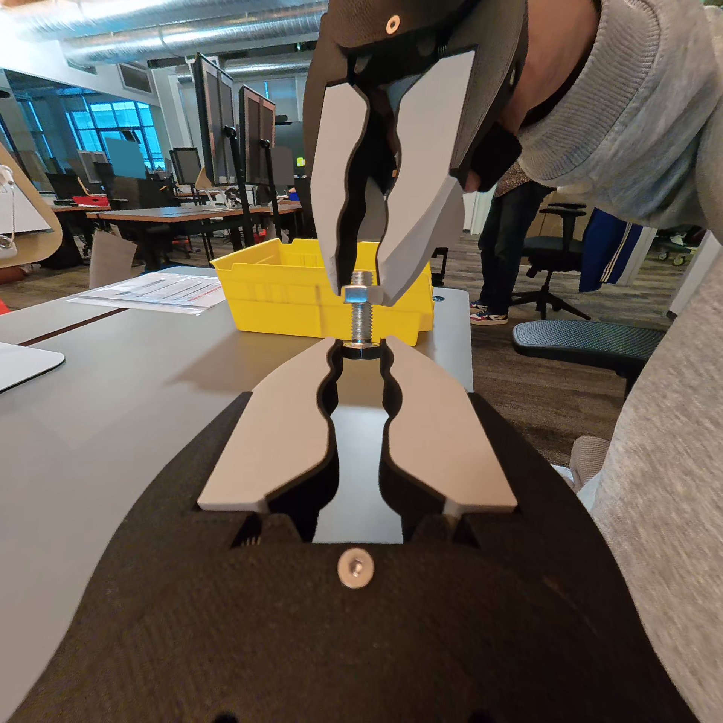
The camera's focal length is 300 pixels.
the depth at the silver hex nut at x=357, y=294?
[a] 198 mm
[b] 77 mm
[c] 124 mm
[c] 124 mm
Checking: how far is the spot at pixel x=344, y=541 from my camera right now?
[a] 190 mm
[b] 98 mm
[a] 190 mm
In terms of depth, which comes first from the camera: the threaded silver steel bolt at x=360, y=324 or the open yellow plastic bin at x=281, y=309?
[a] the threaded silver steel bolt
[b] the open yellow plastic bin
[a] the threaded silver steel bolt
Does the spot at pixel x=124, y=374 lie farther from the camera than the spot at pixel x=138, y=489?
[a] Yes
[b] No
[a] Yes
